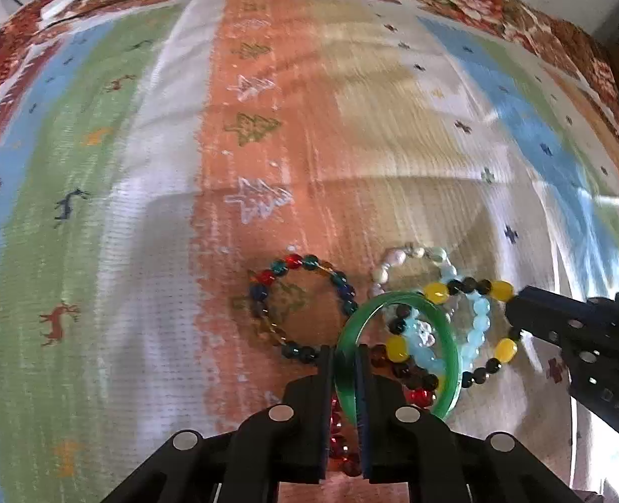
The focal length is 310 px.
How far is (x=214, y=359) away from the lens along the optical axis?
0.148m

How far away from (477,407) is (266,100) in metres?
0.279

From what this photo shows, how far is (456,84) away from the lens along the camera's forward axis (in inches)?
11.79

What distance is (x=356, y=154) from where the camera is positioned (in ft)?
0.725

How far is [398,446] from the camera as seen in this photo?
0.063m

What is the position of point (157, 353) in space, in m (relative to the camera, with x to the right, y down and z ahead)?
(-0.083, 0.052, 0.144)

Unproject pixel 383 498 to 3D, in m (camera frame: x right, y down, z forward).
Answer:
(0.037, 0.132, 0.123)

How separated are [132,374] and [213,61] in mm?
287

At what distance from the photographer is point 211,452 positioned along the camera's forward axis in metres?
0.063

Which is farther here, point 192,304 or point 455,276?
point 455,276

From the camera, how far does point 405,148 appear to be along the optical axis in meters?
0.231

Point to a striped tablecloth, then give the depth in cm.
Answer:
[137, 251], 16.8 cm

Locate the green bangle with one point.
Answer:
[452, 350]

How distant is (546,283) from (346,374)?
0.196 meters

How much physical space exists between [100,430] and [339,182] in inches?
8.56

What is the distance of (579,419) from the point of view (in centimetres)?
13.6

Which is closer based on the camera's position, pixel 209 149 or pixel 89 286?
pixel 89 286

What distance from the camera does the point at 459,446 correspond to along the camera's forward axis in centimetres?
6.0

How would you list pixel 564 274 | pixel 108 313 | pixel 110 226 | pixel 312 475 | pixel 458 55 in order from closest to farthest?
pixel 312 475 < pixel 108 313 < pixel 110 226 < pixel 564 274 < pixel 458 55
